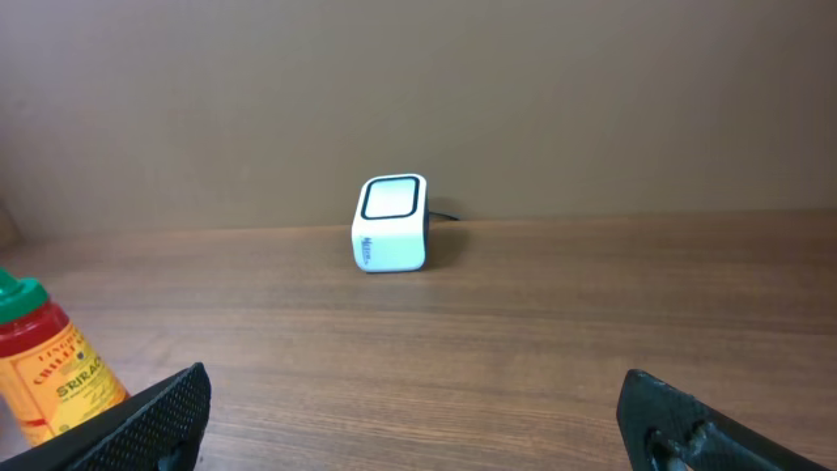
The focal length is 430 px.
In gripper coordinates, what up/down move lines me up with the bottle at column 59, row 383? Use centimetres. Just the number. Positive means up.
-12.8
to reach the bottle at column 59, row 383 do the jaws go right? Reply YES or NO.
NO
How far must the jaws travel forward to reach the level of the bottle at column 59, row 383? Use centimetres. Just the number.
13.1
